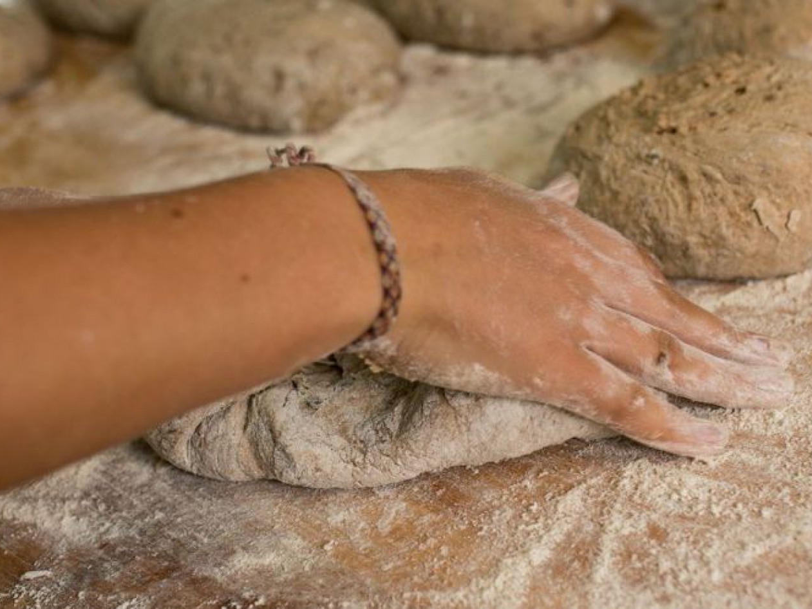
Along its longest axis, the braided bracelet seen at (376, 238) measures 63 mm.
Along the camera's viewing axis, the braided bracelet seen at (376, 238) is 414 mm out.
